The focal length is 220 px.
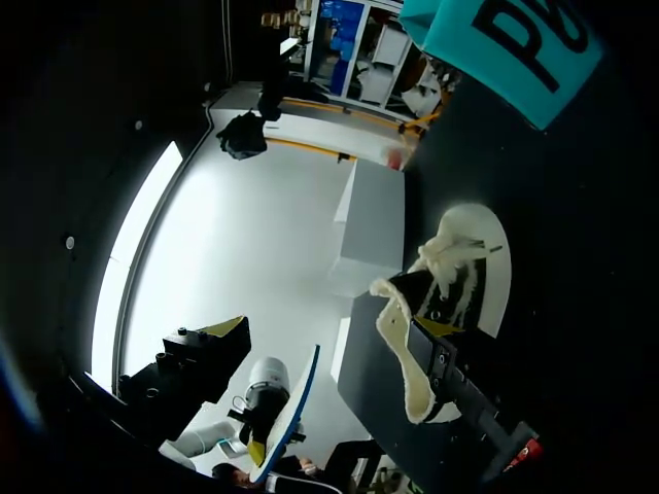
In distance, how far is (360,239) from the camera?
45.9 cm

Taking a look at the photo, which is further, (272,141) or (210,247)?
(210,247)

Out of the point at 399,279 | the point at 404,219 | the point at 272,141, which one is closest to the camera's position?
the point at 399,279

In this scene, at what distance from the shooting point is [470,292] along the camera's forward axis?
16.7 centimetres

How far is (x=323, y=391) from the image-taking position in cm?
140.3

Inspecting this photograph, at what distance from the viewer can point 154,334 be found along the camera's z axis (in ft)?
4.185

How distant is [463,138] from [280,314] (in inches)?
61.83

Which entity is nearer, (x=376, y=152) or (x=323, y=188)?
(x=323, y=188)

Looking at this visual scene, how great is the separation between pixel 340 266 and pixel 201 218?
1743mm

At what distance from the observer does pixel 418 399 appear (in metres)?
0.190

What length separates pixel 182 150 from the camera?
179.7cm

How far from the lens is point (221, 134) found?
1.377 metres

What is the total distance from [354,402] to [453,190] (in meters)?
0.559

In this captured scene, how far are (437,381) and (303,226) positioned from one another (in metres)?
1.779

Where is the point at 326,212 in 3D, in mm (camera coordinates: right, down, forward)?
(-35, -281, 1887)

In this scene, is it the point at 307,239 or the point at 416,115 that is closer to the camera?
the point at 307,239

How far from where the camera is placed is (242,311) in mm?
1513

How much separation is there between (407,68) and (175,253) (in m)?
2.934

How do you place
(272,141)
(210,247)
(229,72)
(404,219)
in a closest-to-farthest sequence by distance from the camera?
(404,219), (272,141), (210,247), (229,72)

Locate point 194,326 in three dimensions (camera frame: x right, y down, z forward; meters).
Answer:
(-1.087, 0.653, 1.392)

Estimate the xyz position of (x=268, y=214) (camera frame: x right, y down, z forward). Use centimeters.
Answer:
(-54.0, -25.9, 181.1)

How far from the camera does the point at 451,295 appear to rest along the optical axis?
172mm

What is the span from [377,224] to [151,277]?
1994 mm
